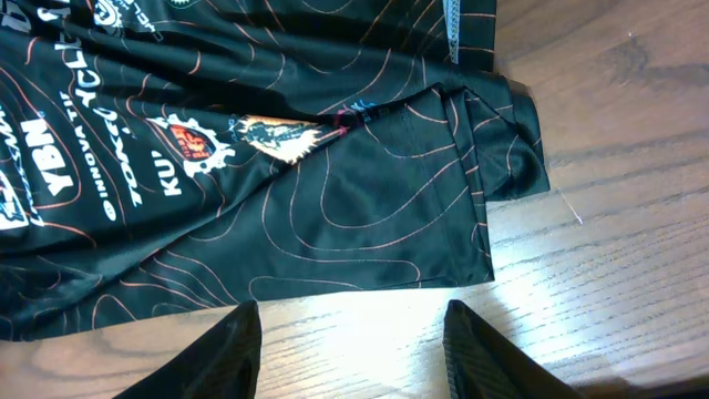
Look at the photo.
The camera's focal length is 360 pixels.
The spot at (450, 83) lies at roughly 16.7 cm from the camera.
The spot at (47, 273) lies at roughly 26.5 cm from the camera.
The spot at (695, 229) lies at roughly 18.2 cm from the camera.
The spot at (686, 207) lies at roughly 17.9 cm from the camera.
The spot at (342, 18) lies at roughly 17.6 cm from the camera.
The spot at (61, 187) lies at roughly 23.9 cm from the camera.
From the spot at (664, 244) to the spot at (695, 229) it is 1.5 cm.
